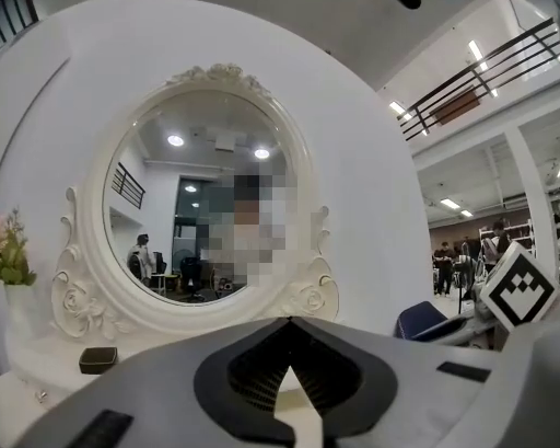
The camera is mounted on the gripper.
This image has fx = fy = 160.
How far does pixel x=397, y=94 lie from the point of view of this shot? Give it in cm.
340.9
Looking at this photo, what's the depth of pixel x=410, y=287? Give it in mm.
539
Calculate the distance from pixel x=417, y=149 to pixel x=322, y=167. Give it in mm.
3073
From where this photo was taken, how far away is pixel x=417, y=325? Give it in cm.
45.2
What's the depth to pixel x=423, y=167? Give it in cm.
217.2
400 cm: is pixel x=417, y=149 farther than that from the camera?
no
